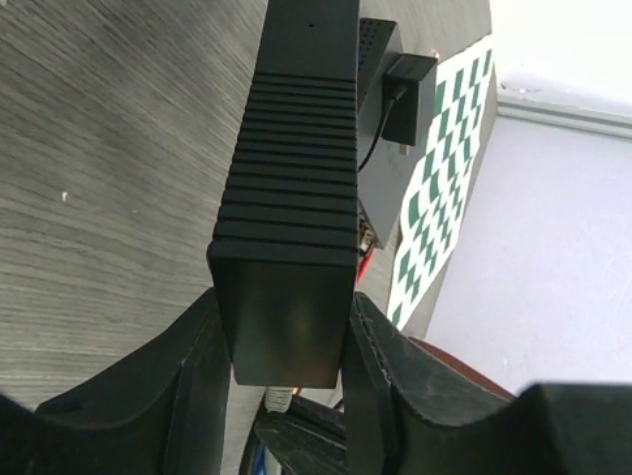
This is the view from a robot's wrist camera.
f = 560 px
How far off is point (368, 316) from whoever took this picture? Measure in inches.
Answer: 4.6
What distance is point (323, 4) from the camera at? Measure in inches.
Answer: 6.1
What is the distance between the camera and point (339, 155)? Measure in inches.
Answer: 4.8
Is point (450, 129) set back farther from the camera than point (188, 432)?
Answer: yes
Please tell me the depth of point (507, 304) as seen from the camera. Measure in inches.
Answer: 36.4
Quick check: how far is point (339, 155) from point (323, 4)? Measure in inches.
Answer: 2.2
